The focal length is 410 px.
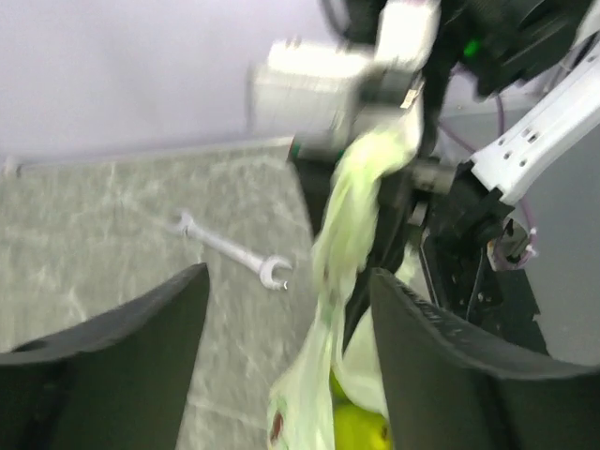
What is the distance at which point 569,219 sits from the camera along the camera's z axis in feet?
1.915

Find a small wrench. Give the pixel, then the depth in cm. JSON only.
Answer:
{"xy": [232, 248], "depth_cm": 60.5}

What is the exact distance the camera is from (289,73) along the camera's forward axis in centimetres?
13.6

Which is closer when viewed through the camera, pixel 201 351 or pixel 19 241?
pixel 201 351

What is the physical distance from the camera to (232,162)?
0.700 metres

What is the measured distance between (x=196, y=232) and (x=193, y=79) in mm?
246

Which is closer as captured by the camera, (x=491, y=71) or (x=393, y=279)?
(x=393, y=279)

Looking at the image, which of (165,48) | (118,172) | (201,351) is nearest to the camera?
(201,351)

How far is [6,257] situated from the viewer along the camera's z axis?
0.634 m

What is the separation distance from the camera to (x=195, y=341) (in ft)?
0.440

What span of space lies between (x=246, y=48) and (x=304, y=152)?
1.590 feet

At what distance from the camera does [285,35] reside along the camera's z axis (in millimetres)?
597

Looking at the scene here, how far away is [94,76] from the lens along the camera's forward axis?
0.627 metres

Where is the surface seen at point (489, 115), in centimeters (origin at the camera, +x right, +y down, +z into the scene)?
(33.7, -19.4, 70.9)

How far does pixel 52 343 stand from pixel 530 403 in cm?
8.1

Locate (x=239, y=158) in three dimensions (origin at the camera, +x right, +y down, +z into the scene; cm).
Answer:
(-10.4, -11.4, 70.2)

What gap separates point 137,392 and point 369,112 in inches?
4.23

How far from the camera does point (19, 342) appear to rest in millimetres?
558

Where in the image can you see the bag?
(343, 235)
